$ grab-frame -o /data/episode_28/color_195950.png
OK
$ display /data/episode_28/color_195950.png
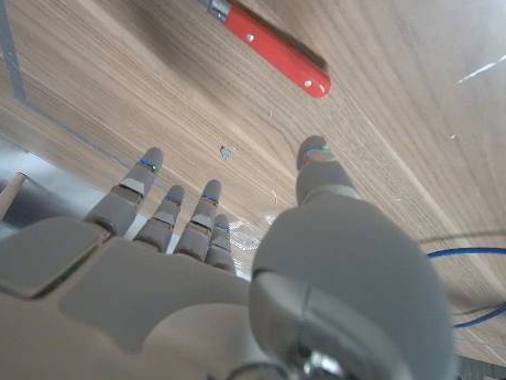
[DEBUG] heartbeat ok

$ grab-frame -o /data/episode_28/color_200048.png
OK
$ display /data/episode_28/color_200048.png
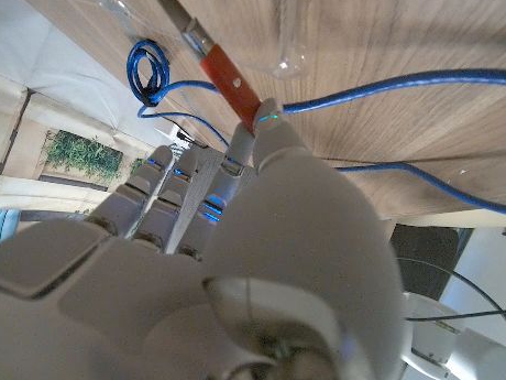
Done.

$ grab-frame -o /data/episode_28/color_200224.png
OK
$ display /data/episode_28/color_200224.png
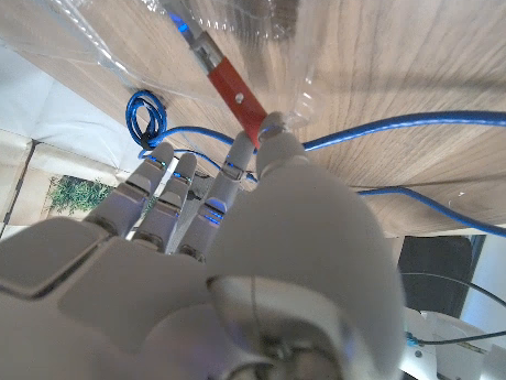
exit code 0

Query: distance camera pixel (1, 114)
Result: 41.5 centimetres.
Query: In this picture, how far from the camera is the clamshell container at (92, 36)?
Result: 24.5 centimetres.
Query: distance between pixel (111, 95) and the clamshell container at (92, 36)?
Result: 20.9 centimetres.
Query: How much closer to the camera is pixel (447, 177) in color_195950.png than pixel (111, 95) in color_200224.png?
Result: 18.3 centimetres.
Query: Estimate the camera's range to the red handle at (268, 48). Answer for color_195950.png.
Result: 17.8 centimetres.
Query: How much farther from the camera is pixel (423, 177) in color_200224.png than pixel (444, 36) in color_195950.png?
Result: 10.4 centimetres.
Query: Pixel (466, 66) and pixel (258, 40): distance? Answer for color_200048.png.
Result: 14.3 centimetres.
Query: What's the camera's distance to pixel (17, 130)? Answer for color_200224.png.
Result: 45.1 centimetres.
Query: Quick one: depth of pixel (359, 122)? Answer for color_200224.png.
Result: 21.4 centimetres.
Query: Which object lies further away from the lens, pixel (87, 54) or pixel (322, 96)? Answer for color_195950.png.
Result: Pixel (87, 54).
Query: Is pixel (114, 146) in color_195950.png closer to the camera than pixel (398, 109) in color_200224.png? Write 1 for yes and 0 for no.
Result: 0
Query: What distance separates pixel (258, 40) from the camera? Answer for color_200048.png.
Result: 21.7 centimetres.
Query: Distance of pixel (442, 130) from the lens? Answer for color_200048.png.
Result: 22.2 centimetres.
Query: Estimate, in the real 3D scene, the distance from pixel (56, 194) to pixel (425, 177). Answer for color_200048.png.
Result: 79.9 centimetres.
